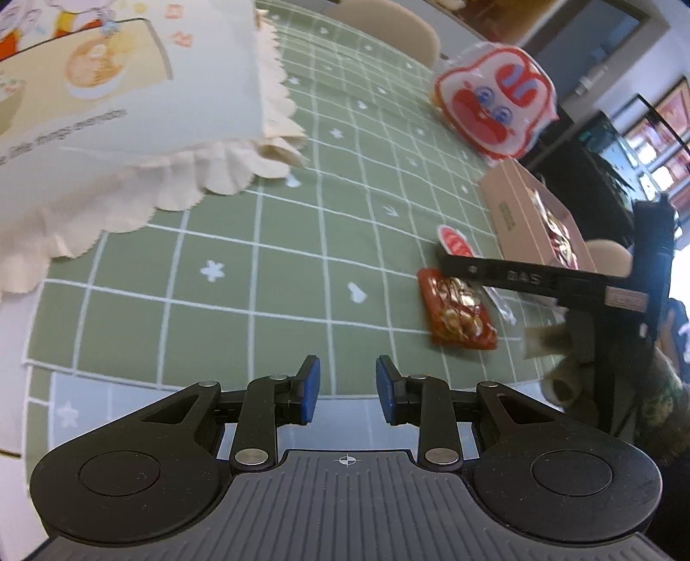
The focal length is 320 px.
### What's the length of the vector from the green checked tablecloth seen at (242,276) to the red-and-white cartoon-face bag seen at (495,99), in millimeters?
510 mm

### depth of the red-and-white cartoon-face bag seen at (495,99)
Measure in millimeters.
442 mm

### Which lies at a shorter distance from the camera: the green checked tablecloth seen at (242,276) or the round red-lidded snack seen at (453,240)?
the green checked tablecloth

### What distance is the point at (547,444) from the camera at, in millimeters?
57 mm

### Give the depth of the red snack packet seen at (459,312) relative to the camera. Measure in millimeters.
253 mm

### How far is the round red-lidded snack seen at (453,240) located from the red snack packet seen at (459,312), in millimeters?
70 mm

